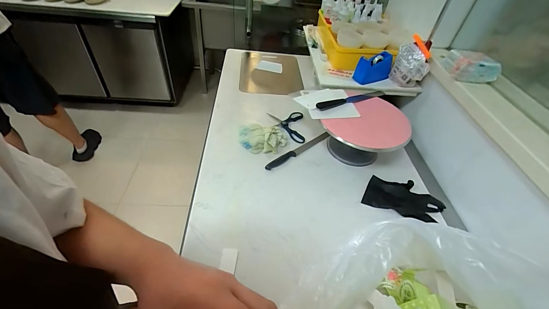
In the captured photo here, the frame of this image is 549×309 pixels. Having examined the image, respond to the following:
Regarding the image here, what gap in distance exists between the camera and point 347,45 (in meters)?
0.986

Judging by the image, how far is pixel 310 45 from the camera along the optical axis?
3.806 ft

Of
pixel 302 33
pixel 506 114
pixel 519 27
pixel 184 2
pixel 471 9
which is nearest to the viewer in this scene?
pixel 506 114

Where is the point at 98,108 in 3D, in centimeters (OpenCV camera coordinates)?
(-161.3, -41.9, 237.2)

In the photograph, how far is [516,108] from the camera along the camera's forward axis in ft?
2.222

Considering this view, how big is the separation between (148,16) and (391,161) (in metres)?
1.839

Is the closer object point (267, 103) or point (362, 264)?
point (362, 264)

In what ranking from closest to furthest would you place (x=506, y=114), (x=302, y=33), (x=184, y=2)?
(x=506, y=114) < (x=184, y=2) < (x=302, y=33)

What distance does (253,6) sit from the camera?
2263 millimetres

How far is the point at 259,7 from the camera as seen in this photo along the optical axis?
232.3cm

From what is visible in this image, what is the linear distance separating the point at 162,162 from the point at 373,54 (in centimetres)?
180.2

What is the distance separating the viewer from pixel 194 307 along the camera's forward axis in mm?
213

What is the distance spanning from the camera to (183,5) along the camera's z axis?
2237 millimetres

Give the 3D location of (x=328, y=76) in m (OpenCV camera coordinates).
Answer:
(0.198, -0.290, 0.961)

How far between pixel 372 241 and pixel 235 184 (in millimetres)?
456

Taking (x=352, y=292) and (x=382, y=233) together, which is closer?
(x=352, y=292)

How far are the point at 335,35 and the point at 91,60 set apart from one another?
199.0cm

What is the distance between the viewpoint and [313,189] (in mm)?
784

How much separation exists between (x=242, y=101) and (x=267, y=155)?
1.151ft

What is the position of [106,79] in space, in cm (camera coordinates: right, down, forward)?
(-139.8, -62.1, 215.5)

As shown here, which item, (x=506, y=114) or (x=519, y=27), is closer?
(x=506, y=114)

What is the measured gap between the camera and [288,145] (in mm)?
888

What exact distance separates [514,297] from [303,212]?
1.447 feet
